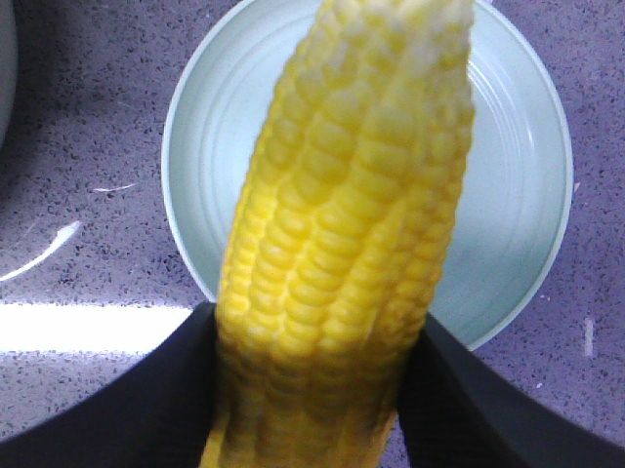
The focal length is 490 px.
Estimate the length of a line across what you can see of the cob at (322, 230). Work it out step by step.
Physical span ≈ 4.2 cm
Opposite edges: (236, 209), (444, 260)
Span in the image = √((444 − 236)² + (260 − 209)²) = 214 px
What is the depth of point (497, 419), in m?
0.071
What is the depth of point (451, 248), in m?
0.252
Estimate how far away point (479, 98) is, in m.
0.249
